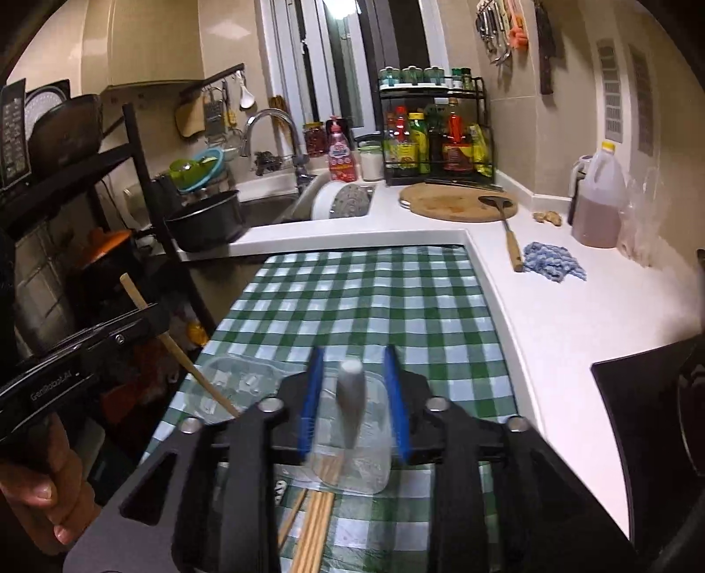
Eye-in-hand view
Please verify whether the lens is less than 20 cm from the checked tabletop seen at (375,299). no
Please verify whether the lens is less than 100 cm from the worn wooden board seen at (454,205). yes
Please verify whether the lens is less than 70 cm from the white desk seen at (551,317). yes
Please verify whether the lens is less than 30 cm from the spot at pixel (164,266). no
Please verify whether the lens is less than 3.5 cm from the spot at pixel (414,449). no
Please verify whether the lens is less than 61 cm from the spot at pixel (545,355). yes
